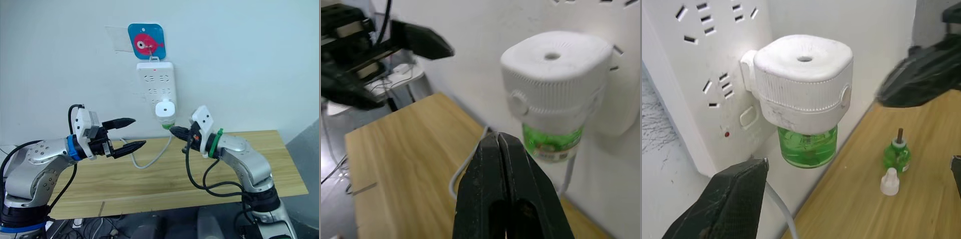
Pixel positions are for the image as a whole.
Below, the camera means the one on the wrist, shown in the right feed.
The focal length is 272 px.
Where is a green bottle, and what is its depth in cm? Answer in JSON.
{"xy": [806, 145], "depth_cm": 18.9}
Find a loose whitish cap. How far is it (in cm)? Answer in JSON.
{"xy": [890, 183], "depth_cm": 38.8}
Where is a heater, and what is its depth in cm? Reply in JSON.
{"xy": [803, 73], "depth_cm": 15.1}
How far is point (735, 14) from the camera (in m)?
0.171
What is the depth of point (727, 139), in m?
0.184
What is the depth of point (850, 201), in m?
0.393
